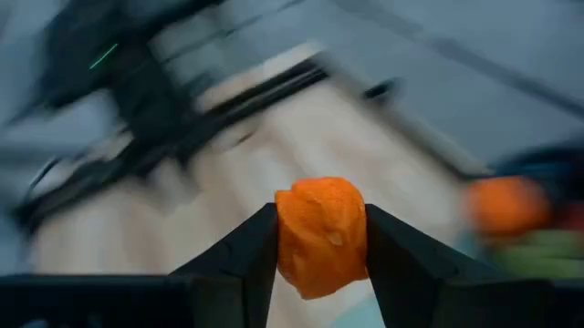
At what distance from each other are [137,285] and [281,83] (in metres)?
0.715

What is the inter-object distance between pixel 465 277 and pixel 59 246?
2.279 ft

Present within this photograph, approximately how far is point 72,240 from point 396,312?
2.165ft

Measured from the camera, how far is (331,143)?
59.3 centimetres

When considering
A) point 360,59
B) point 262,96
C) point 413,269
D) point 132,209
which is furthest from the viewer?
point 360,59

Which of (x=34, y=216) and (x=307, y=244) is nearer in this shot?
(x=307, y=244)

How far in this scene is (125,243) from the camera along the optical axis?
1.743 ft

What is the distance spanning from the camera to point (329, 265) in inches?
3.73

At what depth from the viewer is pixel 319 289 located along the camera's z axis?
3.85 inches

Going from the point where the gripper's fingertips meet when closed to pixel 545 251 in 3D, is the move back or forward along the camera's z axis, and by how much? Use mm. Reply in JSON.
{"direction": "forward", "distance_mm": 72}

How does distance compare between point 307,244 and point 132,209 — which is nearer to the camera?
point 307,244

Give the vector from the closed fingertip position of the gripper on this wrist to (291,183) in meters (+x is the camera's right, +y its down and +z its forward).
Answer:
(-0.013, 0.014, 0.440)

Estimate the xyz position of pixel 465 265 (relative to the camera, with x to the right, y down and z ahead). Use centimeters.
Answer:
(3.7, 2.1, 6.3)

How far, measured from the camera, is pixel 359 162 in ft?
1.813

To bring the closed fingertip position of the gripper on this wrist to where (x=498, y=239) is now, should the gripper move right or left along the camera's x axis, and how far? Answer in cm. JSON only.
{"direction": "right", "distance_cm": 14.1}

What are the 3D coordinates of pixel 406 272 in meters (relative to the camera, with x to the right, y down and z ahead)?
(0.027, 0.026, 0.071)

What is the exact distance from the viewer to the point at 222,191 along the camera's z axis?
0.565 m

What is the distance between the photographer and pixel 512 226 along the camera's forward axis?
0.693 feet

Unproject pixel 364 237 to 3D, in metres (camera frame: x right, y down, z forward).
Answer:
(0.023, 0.023, 0.096)

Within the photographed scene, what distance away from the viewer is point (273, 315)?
1.361 feet

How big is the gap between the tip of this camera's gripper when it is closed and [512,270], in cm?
17.2

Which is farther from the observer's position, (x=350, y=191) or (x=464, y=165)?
(x=464, y=165)

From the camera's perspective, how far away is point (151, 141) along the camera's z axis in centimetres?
37.5

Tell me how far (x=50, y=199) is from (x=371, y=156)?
65.7cm

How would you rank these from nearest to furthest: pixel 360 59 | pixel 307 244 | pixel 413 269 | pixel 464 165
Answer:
pixel 413 269, pixel 307 244, pixel 464 165, pixel 360 59

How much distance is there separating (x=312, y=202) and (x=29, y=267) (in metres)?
0.673

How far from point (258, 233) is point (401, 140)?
539mm
